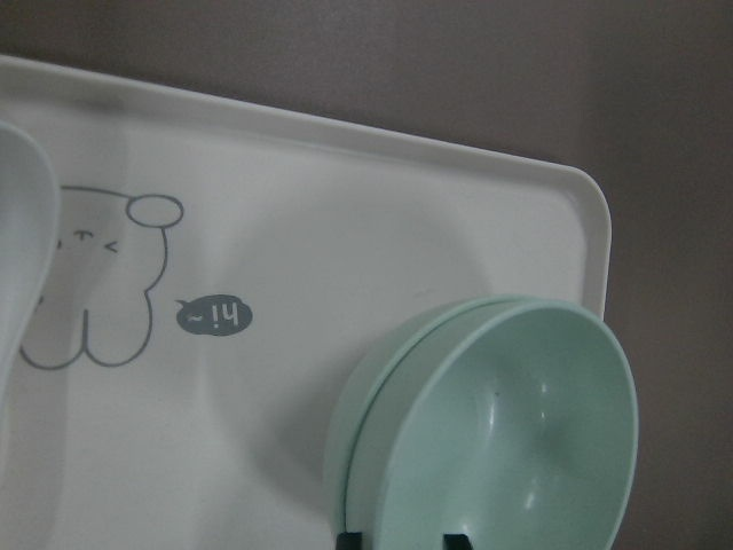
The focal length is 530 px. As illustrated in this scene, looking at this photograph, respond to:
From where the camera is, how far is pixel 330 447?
19.0 centimetres

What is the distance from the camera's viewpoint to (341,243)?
0.228m

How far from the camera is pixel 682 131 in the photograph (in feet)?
1.073

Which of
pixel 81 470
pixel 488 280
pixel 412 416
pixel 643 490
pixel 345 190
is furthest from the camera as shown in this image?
pixel 643 490

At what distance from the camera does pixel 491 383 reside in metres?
0.235

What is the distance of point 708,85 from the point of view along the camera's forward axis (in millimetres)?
336

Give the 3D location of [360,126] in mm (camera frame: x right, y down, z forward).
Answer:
(-3, -63, 221)

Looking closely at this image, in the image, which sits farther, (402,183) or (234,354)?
(402,183)

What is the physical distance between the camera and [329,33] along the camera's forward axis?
0.721ft

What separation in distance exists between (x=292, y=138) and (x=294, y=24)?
0.045 metres

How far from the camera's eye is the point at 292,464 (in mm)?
225

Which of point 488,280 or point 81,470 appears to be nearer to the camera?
point 81,470

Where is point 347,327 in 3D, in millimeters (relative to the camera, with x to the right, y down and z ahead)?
(-8, 21, 232)

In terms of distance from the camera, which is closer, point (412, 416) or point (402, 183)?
point (412, 416)

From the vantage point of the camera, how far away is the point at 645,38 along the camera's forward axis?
30.6 centimetres

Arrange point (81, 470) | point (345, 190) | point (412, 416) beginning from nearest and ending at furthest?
point (412, 416) < point (81, 470) < point (345, 190)

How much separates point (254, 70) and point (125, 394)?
0.431 ft

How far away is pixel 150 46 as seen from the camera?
7.47 inches

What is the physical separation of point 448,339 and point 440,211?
91 millimetres

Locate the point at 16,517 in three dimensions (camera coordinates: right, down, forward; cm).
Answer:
(-11.9, 8.1, 17.9)

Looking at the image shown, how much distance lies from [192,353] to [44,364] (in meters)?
0.049

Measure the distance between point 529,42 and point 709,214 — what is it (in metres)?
0.179

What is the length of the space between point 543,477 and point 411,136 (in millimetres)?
159
